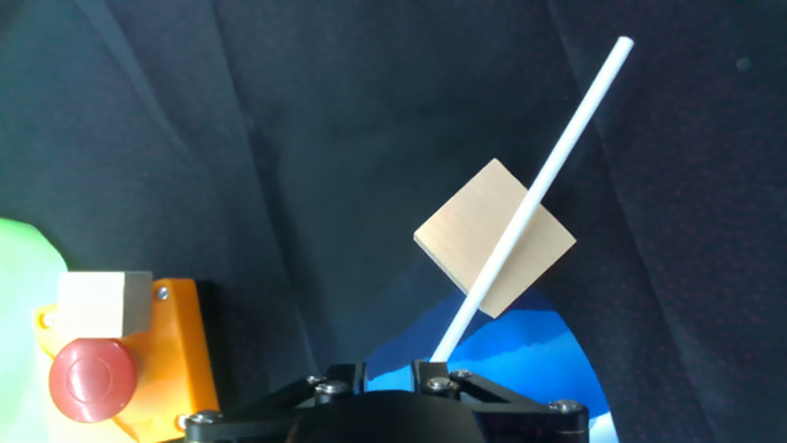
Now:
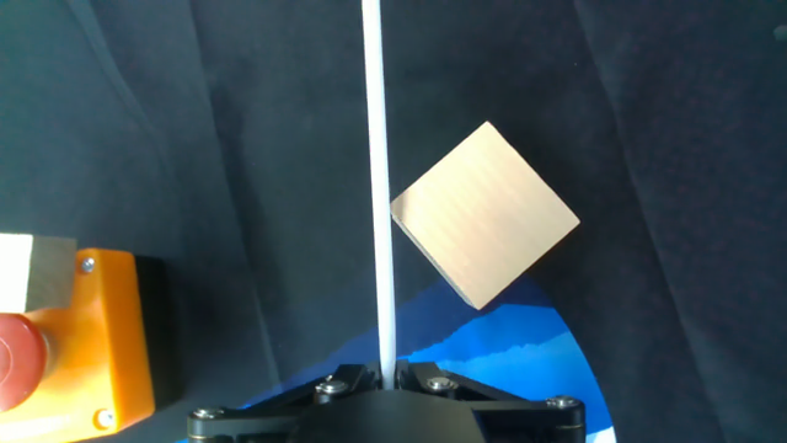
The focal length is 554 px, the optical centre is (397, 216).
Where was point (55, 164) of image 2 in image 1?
[114, 202]
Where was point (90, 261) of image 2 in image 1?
[163, 290]
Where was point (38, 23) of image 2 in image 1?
[91, 77]
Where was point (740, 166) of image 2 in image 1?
[712, 182]
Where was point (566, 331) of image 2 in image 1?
[567, 331]
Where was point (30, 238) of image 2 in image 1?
[122, 275]
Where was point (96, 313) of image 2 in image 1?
[172, 334]
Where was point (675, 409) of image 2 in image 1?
[663, 393]
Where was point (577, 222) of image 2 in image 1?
[574, 241]
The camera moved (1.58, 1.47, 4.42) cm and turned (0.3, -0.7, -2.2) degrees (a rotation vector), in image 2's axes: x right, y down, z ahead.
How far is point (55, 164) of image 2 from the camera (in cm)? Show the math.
In image 1: (114, 202)
Lens distortion: small
Corrected for the turn = (114, 202) rotated by (-0.3, 0.7, 2.2) degrees = (123, 194)
Disparity in x = 123 - 55 = 68 px
Pixels from centre = 123 - 397 = -274 px
Depth = (focal length · move right - pixels from centre · move ahead) / disparity = (554 · 1.58 - (-274) · 4.42) / 68 = (875.32 - (-1211.08)) / 68 = 2086.4 / 68 = 30.7 cm
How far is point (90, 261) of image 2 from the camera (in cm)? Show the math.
In image 1: (163, 290)
Lens distortion: small
Corrected for the turn = (163, 290) rotated by (-0.3, 0.7, 2.2) degrees = (168, 284)
Disparity in x = 168 - 90 = 78 px
Pixels from centre = 168 - 397 = -229 px
Depth = (focal length · move right - pixels from centre · move ahead) / disparity = (554 · 1.58 - (-229) · 4.42) / 78 = (875.32 - (-1012.18)) / 78 = 1887.5 / 78 = 24.2 cm
